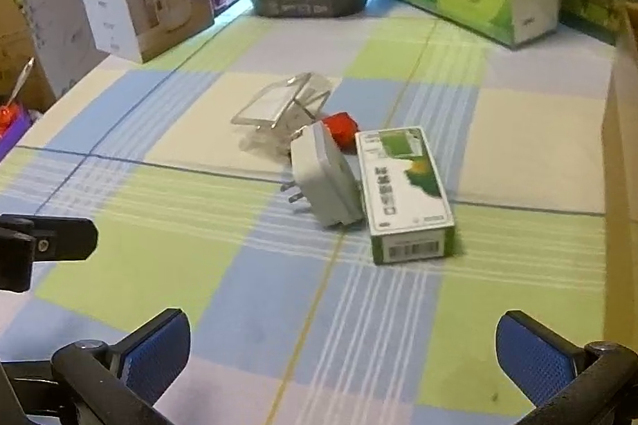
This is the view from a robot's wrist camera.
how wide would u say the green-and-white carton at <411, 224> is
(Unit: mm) 56
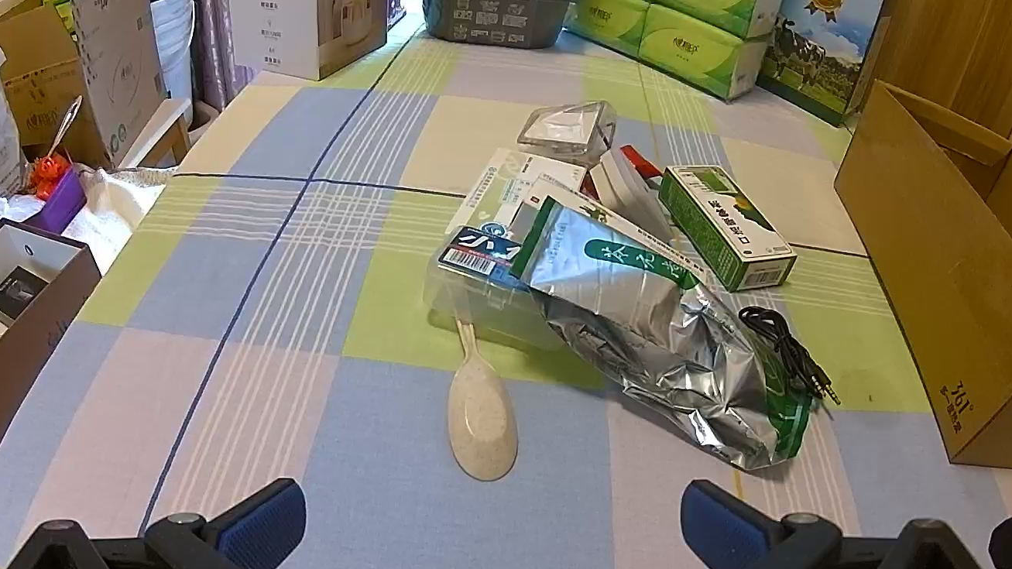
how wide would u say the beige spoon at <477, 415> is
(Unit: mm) 30
